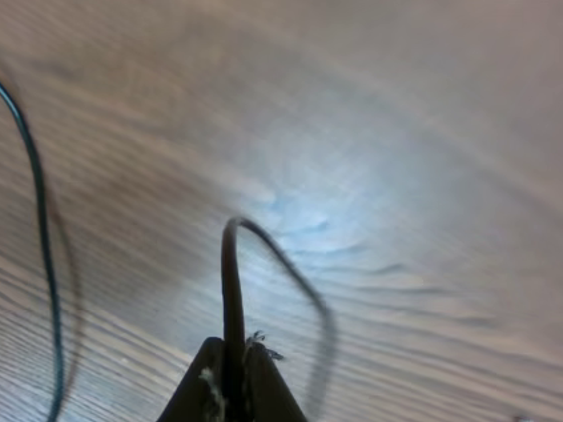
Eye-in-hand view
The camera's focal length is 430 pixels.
Q: Give me the direct distance from the surface at x=309, y=277 to the surface at x=107, y=381. Tell me briefly.
A: Just about 5.9 in.
Q: Determine whether the surface at x=285, y=265 is located at a distance greater than 5 in from the camera. True or false?
A: True
Q: How far does the surface at x=284, y=89 lie from the point of view of this shot? Tell me briefly.
A: About 11.3 in from the camera.
